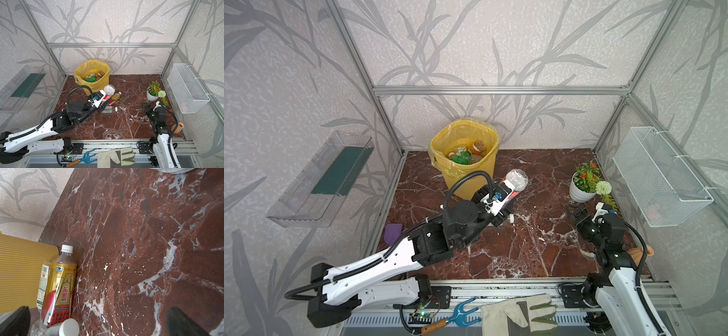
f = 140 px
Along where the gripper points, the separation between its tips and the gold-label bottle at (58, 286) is 0.186 m.
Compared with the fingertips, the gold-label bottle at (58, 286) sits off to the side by 0.087 m to the left.
